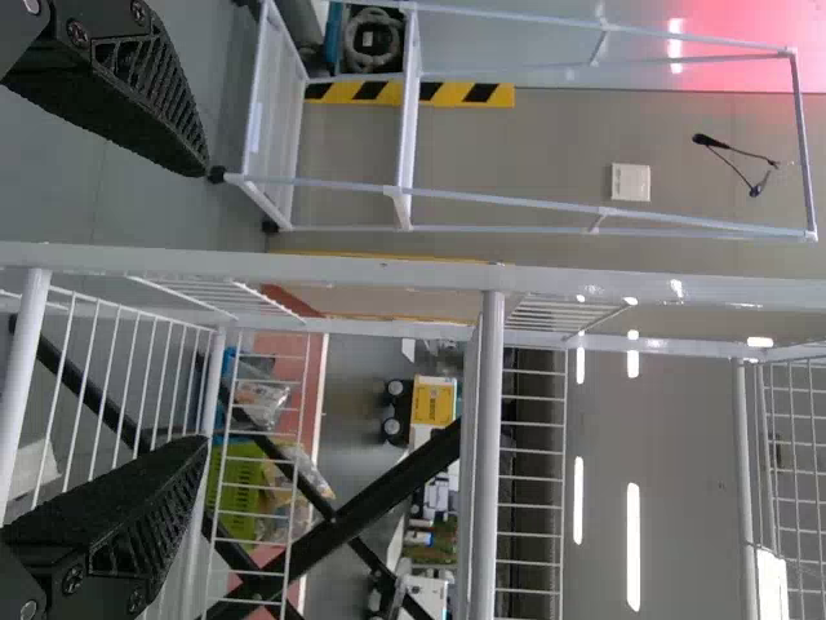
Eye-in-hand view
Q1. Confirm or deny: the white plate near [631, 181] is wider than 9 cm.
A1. Yes

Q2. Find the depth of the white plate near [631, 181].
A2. 1595 mm

